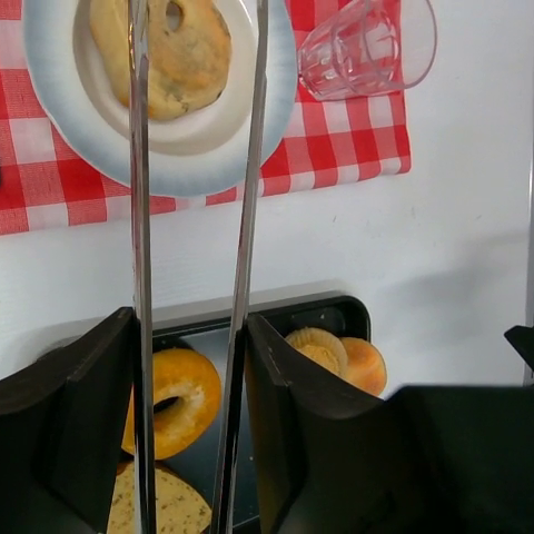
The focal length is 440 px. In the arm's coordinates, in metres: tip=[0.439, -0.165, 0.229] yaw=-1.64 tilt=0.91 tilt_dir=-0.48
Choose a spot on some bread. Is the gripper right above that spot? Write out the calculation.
Bread: pixel (189, 56)
Spot straight below the gripper: (75, 273)
Offset right in the image ~ 0.068 m
Offset up in the image ~ 0.154 m
Image right, in the arm's axes = (cos(yaw), sin(yaw)) = (cos(-1.64), sin(-1.64)) = (-0.069, -0.998)
Image up, in the arm's axes = (-sin(yaw), cos(yaw)) = (0.998, -0.069)
Move = offset right * image right + offset up * image up = 0.068 * (-0.069, -0.998) + 0.154 * (0.998, -0.069) = (0.149, -0.078) m
New position = tip + move = (0.439, -0.165) + (0.149, -0.078) = (0.588, -0.243) m
Length of the move = sqrt(0.149**2 + (-0.078)**2) = 0.168 m
Lined up (within 0.02 m)? 0.168 >= 0.02, so no
